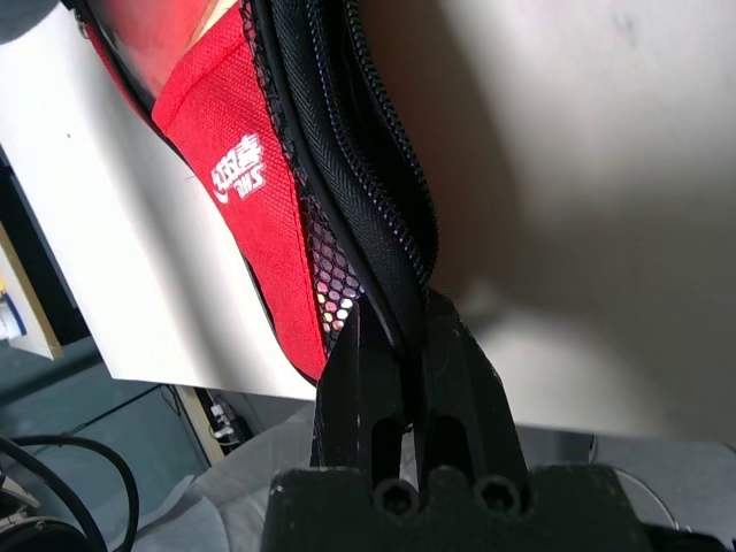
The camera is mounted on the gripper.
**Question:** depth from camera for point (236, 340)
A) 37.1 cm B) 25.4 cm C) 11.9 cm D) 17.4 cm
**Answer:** B

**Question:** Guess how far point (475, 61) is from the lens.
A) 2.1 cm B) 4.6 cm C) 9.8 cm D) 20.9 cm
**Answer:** C

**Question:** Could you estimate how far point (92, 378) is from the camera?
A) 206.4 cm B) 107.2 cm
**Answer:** A

